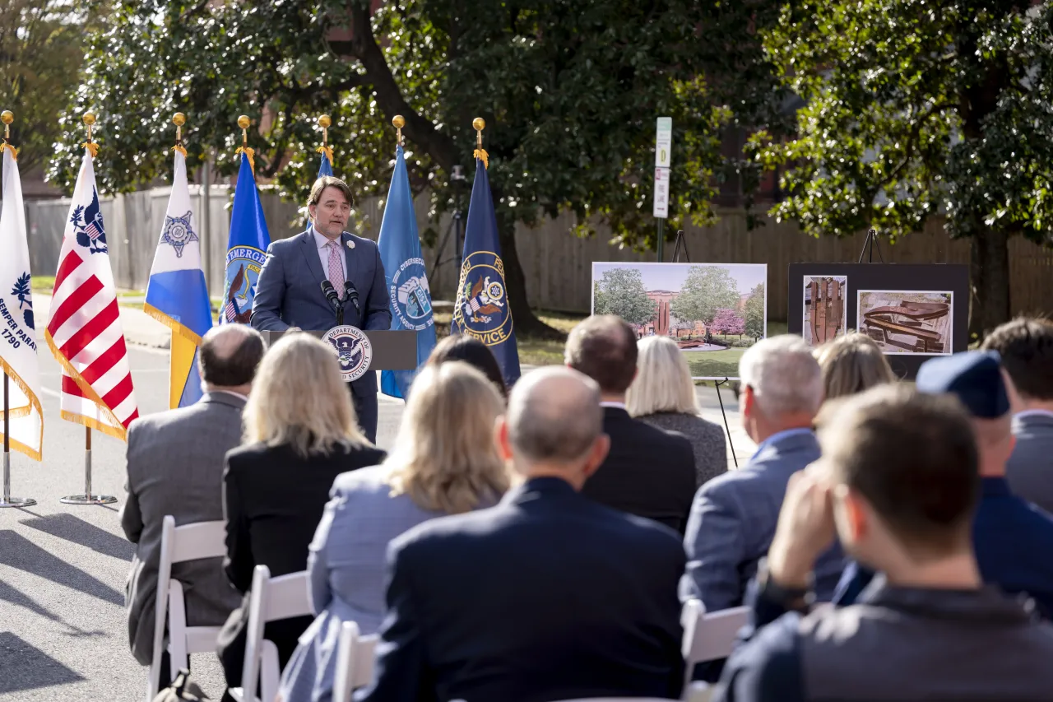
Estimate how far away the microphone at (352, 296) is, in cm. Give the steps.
Edges: (347, 280), (359, 317)
True size across the view ~ 21.9 cm
Size in pixels = sqrt((359 - 347)**2 + (317 - 280)**2) = 39 px
Focal length ~ 2620 px
Distance = focal length * true size / size in pixels = 2620 * 21.9 / 39 = 1471.2 cm
